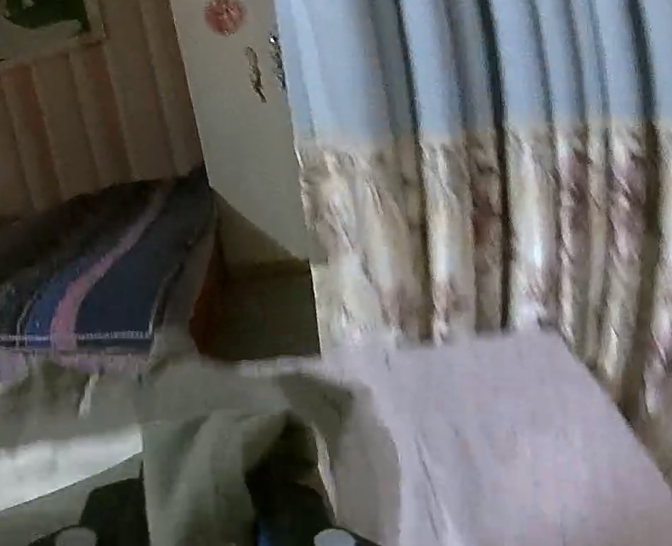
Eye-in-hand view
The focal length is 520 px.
**Question:** Roughly how much farther back than the point at (398, 32) is the point at (257, 192)? Give it in centimetres. Just the number.
**Answer:** 219.0

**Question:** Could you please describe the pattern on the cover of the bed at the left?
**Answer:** It has stripes in dark blue, pink and grey tones.

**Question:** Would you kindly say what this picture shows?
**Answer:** It shows a slightly blurry view of a bedroom, with a bed at the left, long curtains at the right, and a greyish-green garment and a pale cloth-covered surface in the foreground.

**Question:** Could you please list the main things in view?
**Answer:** Curtains, a bed, a door, clothing and a cloth-covered surface.

